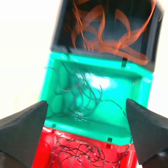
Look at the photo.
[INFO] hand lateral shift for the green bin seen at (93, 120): right by 1.2 centimetres
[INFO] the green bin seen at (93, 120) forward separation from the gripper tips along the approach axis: 4.5 centimetres
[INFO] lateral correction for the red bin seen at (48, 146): left
